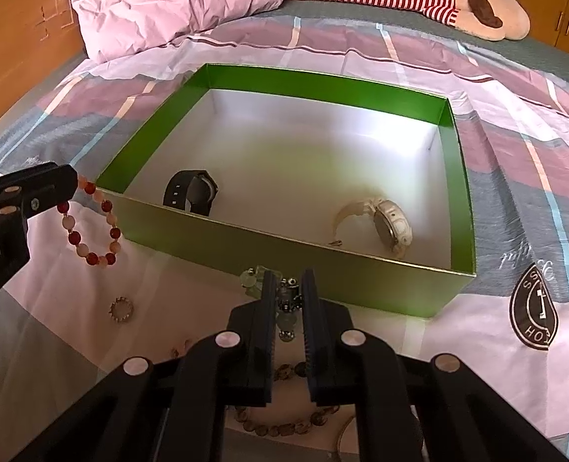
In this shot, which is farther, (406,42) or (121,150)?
(406,42)

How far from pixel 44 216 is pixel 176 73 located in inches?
12.40

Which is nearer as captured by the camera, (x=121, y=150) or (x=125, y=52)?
(x=121, y=150)

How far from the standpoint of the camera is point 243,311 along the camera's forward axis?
0.097 m

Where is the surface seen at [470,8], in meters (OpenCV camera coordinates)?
(0.555, -0.644, 0.598)

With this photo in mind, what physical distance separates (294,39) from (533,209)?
51.2cm

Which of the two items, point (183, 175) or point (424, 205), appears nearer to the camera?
point (183, 175)

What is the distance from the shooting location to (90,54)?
480 mm

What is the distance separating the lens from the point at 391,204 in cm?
22.1

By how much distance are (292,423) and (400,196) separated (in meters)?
0.220

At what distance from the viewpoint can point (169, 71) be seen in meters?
0.446

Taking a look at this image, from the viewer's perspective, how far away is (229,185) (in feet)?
0.956

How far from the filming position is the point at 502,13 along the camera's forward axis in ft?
1.858

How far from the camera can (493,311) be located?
0.675 ft

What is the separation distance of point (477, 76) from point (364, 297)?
505 mm

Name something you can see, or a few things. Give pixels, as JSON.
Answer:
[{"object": "red bracelet", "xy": [93, 227]}, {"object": "bangle", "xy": [346, 445]}, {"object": "brown bead strand", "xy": [281, 423]}, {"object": "small ring", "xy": [123, 309]}]

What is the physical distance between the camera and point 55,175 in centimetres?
11.6

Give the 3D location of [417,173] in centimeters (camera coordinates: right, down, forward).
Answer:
(14.0, -5.9, 29.6)
